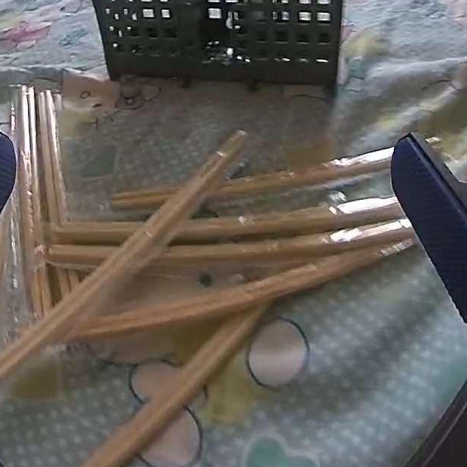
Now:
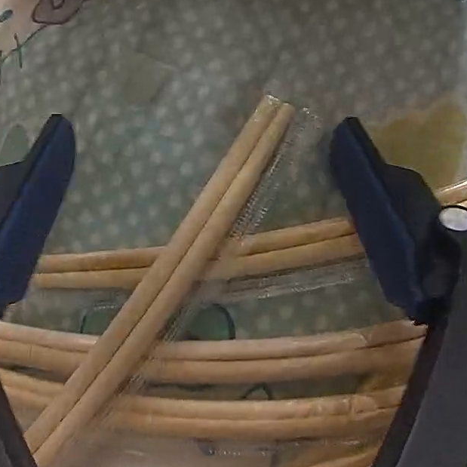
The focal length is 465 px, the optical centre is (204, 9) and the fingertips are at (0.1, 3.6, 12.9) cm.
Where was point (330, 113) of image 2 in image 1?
[268, 142]
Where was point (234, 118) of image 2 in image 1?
[221, 143]
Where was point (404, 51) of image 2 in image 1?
[303, 122]
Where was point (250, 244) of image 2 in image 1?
[225, 183]
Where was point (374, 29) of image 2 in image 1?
[290, 114]
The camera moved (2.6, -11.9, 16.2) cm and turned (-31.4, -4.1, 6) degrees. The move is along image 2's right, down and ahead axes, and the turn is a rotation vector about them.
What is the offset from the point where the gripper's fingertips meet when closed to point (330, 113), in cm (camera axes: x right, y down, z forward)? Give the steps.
In image 1: (268, 142)
Lens distortion: small
With the camera's turn undone = (268, 142) rotated by (31.4, 4.1, -6) degrees = (303, -129)
Parallax in y = -129 - 113 = -242 px
Pixels from centre = -129 - 9 = -138 px
Depth = (focal length × move down - pixels from centre × move ahead) / parallax = (465 × (-11.9) - (-138) × 16.2) / (-242) = (-5533.5 - (-2235.6)) / (-242) = -3297.9 / (-242) = 13.6 cm
Right of the camera ≈ 3.9 cm
Down from the camera ≈ 3.2 cm
Offset = (right, down, depth) - fingertips = (3.9, 3.2, 13.6) - (0.1, 3.6, 12.9) = (3.8, -0.4, 0.7) cm
Is that point where the fingertips would close? maybe
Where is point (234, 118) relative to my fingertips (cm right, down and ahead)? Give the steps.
In image 1: (221, 143)
Lens distortion: small
With the camera's turn undone = (221, 143) rotated by (31.4, 4.1, -6) degrees = (255, -122)
Parallax in y = -122 - 118 = -240 px
Pixels from centre = -122 - 9 = -131 px
Depth = (focal length × move down - pixels from centre × move ahead) / parallax = (465 × (-11.9) - (-131) × 16.2) / (-240) = (-5533.5 - (-2122.2)) / (-240) = -3411.3 / (-240) = 14.2 cm
Right of the camera = (x - centre x) × depth / focal length = (234 - 204) × 14.2 / 465 = 0.9 cm
Down from the camera = (y - centre y) × depth / focal length = (118 - 9) × 14.2 / 465 = 3.3 cm
Offset = (right, down, depth) - fingertips = (0.9, 3.3, 14.2) - (0.1, 3.6, 12.9) = (0.8, -0.3, 1.3) cm
Is that point where the fingertips would close? maybe
